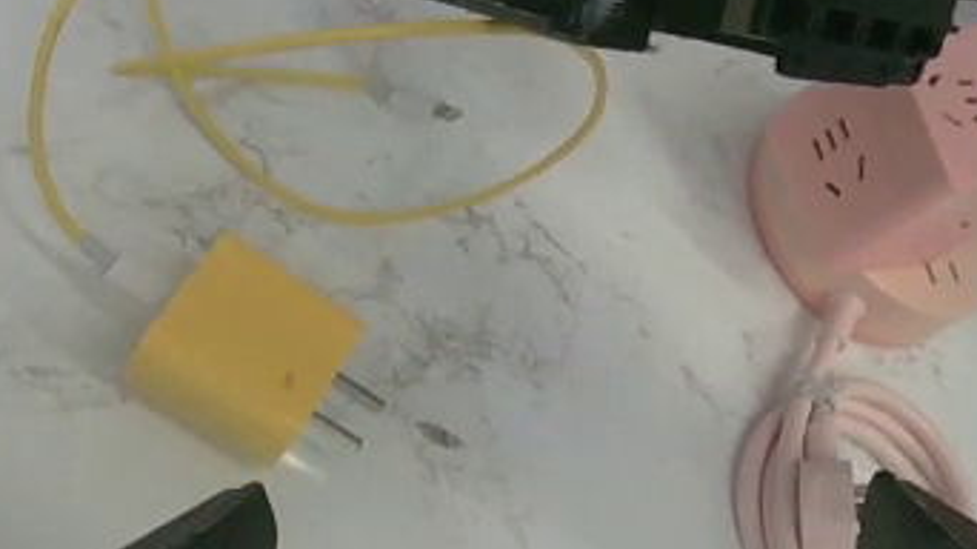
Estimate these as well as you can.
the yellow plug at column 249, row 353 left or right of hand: Left.
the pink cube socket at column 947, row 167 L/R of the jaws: Right.
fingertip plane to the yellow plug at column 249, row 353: 9.1 centimetres.
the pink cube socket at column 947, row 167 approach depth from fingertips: 17.1 centimetres.
